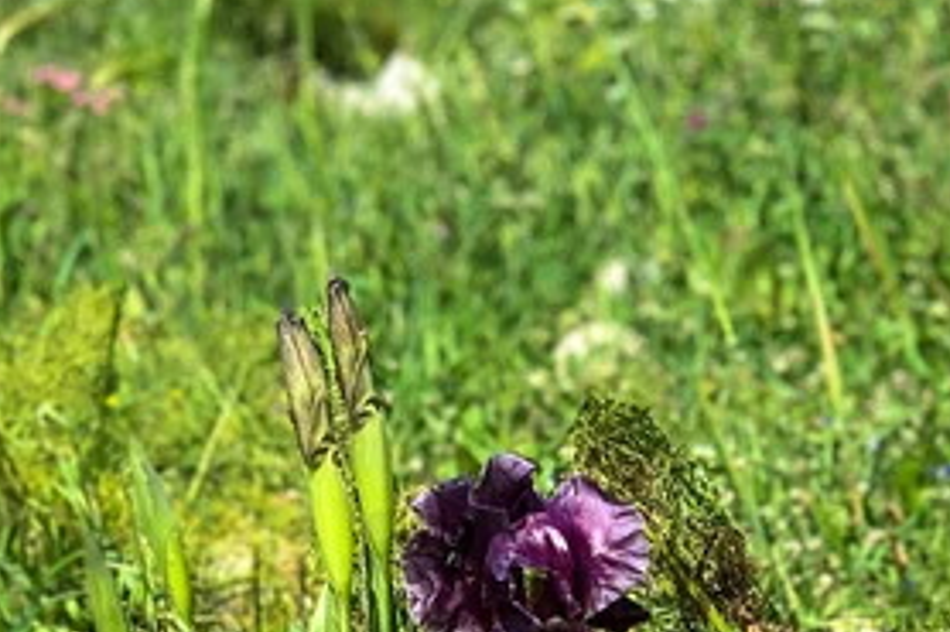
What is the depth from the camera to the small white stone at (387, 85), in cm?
574.6
